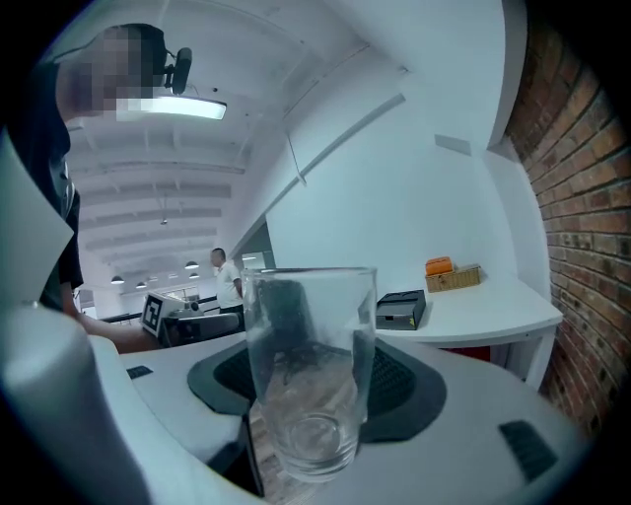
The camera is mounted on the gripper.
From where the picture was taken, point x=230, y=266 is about 1.70 m away.
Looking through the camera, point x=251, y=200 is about 2.45 m away.
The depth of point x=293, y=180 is 1.60 m.
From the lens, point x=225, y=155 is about 2.14 m away.
